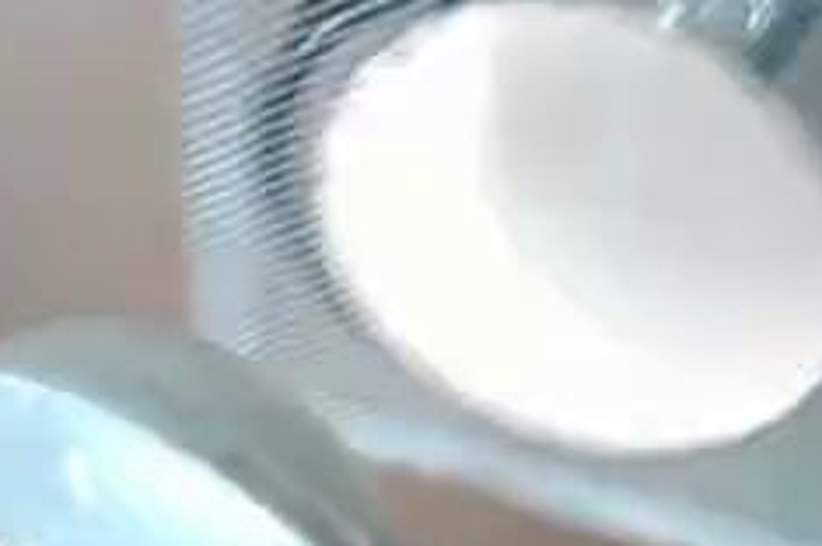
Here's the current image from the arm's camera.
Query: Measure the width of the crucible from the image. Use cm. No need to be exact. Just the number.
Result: 8
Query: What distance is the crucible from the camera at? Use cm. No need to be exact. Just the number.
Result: 20
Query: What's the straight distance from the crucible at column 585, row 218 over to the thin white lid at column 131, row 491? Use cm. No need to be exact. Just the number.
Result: 7
